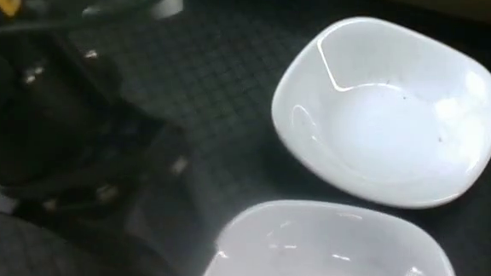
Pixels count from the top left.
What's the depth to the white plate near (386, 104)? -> 18.6 in.
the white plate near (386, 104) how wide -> 5.1 in.
